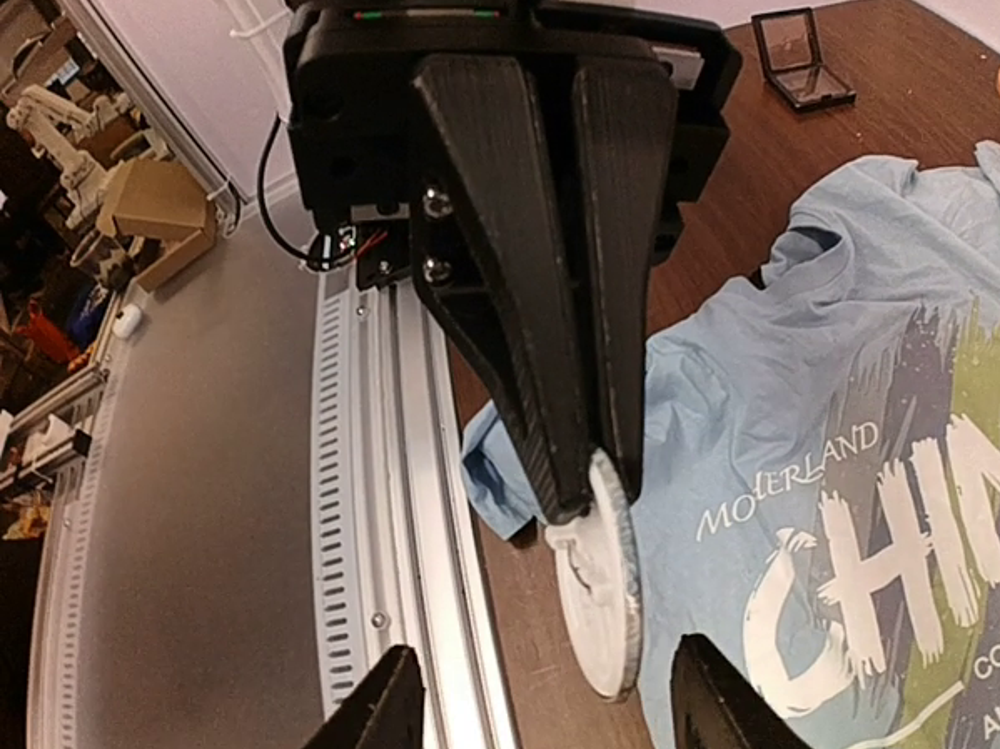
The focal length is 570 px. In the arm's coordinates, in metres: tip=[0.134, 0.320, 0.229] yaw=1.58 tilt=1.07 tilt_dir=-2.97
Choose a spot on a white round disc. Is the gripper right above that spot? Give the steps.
White round disc: at (595, 546)
Spot straight below the gripper: (669, 697)
Error right in the image ≈ 0.014 m (as if seen from straight overhead; perspective puts the point's pixel left of the landing spot)
Error up in the image ≈ 0.016 m
Image right, in the arm's axes = (cos(yaw), sin(yaw)) = (cos(1.58), sin(1.58)) = (-0.009, 1.000)
Image up, in the arm's axes = (-sin(yaw), cos(yaw)) = (-1.000, -0.009)
Move = error right · image right + error up · image up = 0.014 · (-0.009, 1.000) + 0.016 · (-1.000, -0.009) = (-0.016, 0.014) m
New position = tip + move = (0.134, 0.320) + (-0.016, 0.014) = (0.118, 0.334) m
Distance to move = √((-0.016)² + 0.014²) = 0.021 m
Lined up (within 0.02 m)? 0.021 ≥ 0.02, so no
